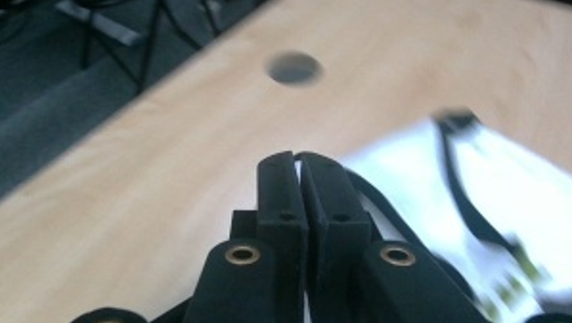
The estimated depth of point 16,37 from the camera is 167.7 cm.
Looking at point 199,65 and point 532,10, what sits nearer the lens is point 199,65.
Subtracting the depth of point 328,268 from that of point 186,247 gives 18.9 cm.
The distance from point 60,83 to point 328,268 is 167.2 cm.
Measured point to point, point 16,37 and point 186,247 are 187.9 cm apart.
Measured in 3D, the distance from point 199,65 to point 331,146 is 15.5 cm.
